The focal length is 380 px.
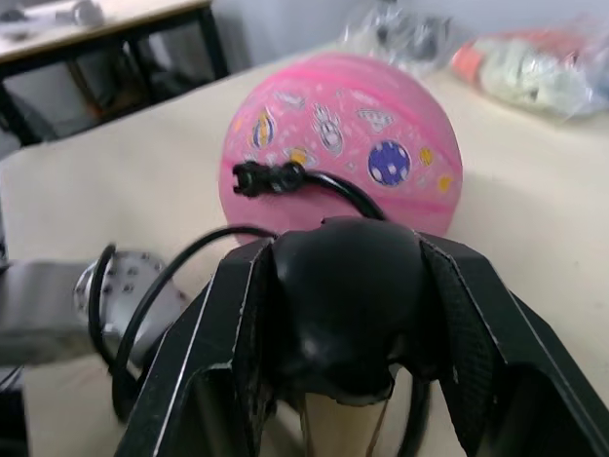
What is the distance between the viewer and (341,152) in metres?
0.213

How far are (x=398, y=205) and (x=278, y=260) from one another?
0.155 metres

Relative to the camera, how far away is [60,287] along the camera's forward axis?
0.230m

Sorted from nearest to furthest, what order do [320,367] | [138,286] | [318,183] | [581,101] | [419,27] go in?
1. [320,367]
2. [318,183]
3. [138,286]
4. [581,101]
5. [419,27]

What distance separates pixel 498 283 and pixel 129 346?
0.635 ft

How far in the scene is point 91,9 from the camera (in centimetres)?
122.7

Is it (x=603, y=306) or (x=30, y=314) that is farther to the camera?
(x=603, y=306)

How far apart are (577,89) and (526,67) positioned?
68 millimetres

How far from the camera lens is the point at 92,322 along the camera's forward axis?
21.4 centimetres

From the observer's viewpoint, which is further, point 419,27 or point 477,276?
point 419,27

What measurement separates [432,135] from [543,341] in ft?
0.633

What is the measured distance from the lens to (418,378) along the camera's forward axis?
0.073 meters

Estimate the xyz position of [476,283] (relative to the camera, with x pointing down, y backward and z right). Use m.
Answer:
(0.010, -0.066, 0.030)

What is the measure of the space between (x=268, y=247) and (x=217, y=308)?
0.025 m

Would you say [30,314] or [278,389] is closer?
[278,389]

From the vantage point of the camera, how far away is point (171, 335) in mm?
62

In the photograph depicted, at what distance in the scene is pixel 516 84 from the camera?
47.9 centimetres

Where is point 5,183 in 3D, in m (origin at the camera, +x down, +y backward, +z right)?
(-0.069, -0.571, -0.459)

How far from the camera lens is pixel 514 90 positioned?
482 mm

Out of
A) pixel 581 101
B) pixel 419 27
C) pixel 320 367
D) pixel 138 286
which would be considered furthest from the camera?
pixel 419 27

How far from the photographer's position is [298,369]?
2.69 inches

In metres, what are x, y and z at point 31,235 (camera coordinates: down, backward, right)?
(0.008, -0.453, -0.331)

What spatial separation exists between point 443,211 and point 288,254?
0.613 feet
